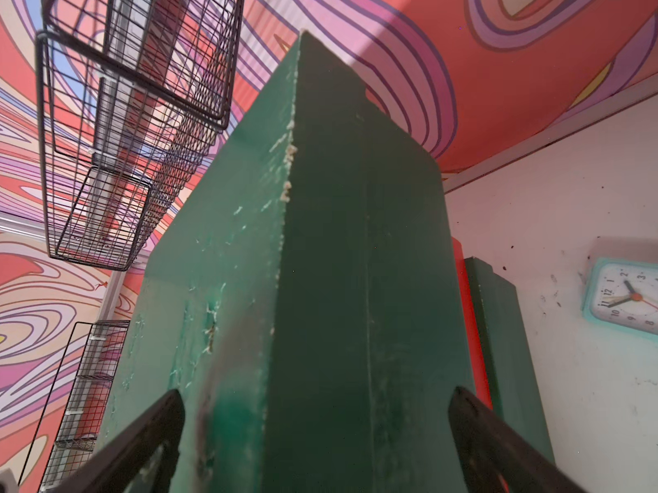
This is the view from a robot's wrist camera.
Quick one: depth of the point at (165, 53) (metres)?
~0.306 m.
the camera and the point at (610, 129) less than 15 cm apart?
Nope.
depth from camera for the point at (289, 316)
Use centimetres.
~8.2 cm.
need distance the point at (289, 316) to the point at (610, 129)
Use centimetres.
~43.1 cm.
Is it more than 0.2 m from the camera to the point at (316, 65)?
Nope.
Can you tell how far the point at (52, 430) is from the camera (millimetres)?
~588 mm.
